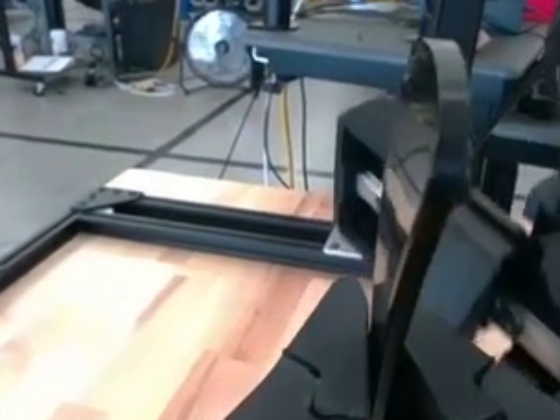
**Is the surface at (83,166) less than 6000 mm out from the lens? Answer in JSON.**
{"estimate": true}

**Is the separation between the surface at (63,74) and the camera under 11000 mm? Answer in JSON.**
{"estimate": true}

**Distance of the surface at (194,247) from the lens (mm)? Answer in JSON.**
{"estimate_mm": 667}

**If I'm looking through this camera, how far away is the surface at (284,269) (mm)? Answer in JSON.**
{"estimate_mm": 629}

